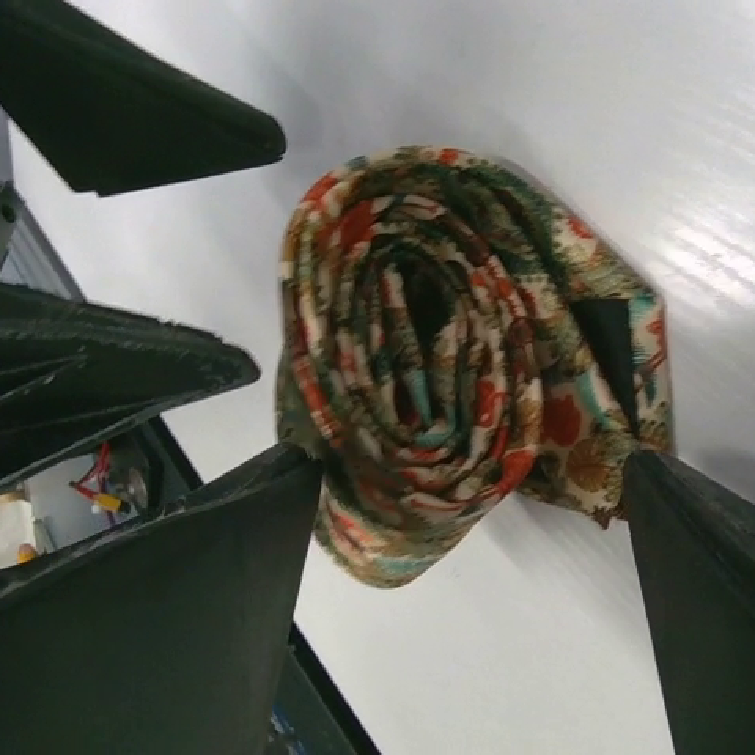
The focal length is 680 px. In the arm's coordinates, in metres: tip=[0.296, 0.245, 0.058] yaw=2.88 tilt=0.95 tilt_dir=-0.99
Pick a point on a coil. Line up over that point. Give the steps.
Coil: at (449, 348)
Where the gripper would land: (512, 441)
Offset right in the picture ≈ -0.019 m
Offset up in the picture ≈ 0.019 m
Picture right, in the arm's axes = (cos(yaw), sin(yaw)) = (cos(2.88), sin(2.88)) = (-0.966, 0.259)
Picture up, in the arm's axes = (-sin(yaw), cos(yaw)) = (-0.259, -0.966)
Move = offset right * picture right + offset up * picture up = -0.019 * (-0.966, 0.259) + 0.019 * (-0.259, -0.966) = (0.013, -0.023) m
Target = tip + move = (0.296, 0.245) + (0.013, -0.023) = (0.309, 0.222) m
Distance to move = sqrt(0.013^2 + (-0.023)^2) = 0.026 m
Lined up before the move (within 0.02 m)? 0.026 >= 0.02, so no
